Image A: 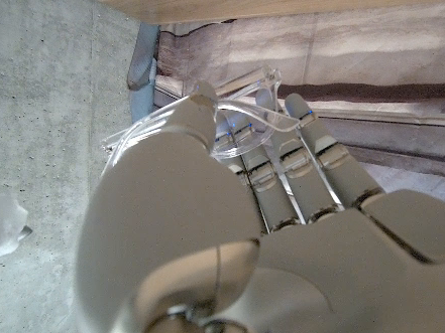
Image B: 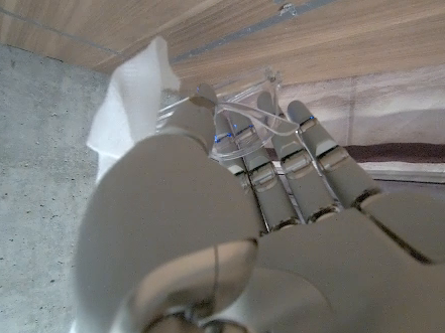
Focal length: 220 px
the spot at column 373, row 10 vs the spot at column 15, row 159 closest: spot at column 373, row 10
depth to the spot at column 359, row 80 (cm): 47
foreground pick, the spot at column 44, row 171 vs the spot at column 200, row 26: spot at column 200, row 26
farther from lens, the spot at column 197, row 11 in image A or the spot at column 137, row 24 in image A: spot at column 137, row 24 in image A
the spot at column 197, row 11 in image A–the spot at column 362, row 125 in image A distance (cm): 53
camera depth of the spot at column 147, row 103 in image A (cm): 89
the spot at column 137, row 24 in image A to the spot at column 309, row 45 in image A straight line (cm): 66
